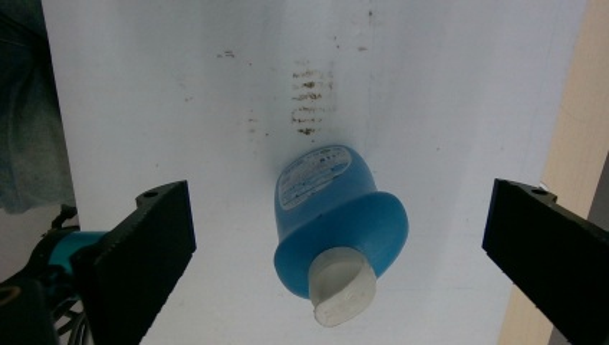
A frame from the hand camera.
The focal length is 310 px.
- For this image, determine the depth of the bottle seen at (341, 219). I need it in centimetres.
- about 16.9 cm
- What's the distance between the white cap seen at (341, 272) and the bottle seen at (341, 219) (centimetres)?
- about 3.2 cm
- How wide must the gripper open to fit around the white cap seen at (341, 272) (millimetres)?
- about 31 mm
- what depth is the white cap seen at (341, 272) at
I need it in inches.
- about 5.7 in
